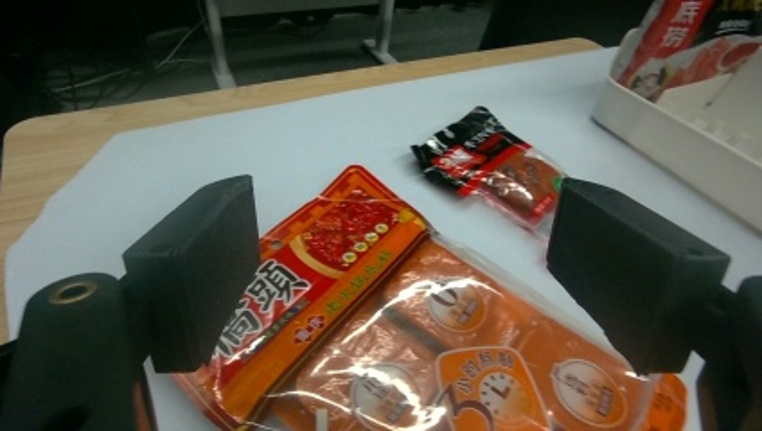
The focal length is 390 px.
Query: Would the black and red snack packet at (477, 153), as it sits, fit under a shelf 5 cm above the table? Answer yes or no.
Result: Yes.
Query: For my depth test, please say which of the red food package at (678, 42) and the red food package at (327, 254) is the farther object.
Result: The red food package at (678, 42).
